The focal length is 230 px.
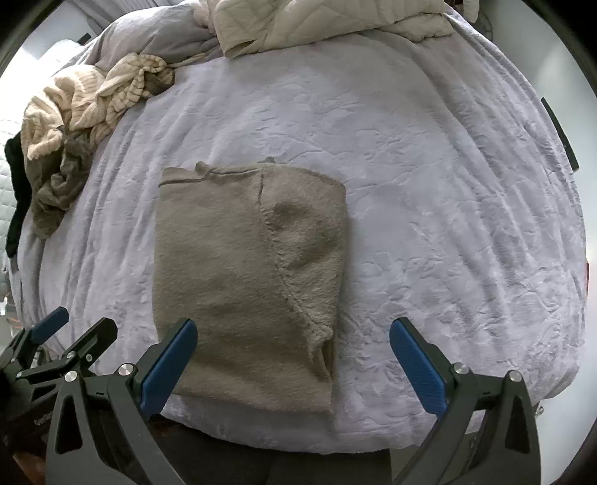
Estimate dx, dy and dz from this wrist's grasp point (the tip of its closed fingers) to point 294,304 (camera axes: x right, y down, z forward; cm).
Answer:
(-0.1, 1.6, 9.2)

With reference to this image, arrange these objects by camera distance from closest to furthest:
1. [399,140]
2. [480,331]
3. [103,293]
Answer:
[480,331] → [399,140] → [103,293]

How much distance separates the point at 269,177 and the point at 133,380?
9.57 inches

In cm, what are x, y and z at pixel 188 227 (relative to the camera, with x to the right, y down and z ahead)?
(-12.6, -2.9, 25.0)

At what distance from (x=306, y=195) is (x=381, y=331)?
0.567 ft

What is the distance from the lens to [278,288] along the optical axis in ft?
0.741

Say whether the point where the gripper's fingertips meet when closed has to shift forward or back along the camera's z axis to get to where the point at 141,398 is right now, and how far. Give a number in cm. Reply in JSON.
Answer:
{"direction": "back", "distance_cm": 7.1}

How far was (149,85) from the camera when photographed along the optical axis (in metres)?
0.374

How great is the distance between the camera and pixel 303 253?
23.1cm

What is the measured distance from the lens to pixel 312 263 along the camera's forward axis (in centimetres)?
23.2

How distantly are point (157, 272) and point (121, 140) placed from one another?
1.329 ft

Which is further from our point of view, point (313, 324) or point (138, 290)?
point (138, 290)

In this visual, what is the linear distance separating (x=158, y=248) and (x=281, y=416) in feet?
0.858

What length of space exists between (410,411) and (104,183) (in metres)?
0.694

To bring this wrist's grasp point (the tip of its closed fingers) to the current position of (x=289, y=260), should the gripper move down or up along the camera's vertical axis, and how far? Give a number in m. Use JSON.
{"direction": "up", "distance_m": 0.028}

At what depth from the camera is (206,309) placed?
22.9 cm

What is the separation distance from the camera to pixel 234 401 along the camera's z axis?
0.746 ft

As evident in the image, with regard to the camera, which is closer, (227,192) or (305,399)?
(305,399)

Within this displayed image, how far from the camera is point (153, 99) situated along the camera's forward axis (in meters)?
0.386

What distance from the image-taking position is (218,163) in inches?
12.28

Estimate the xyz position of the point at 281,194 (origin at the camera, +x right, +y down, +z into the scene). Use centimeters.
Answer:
(-1.4, -6.2, 24.3)

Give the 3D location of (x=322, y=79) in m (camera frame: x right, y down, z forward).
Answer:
(0.047, -0.291, 0.303)

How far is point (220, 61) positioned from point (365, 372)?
629 mm

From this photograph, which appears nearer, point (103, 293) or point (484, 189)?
point (484, 189)

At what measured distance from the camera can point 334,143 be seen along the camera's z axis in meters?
0.279

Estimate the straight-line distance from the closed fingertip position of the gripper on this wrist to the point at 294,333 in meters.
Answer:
0.102

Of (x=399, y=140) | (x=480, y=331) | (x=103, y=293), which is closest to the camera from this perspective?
(x=480, y=331)
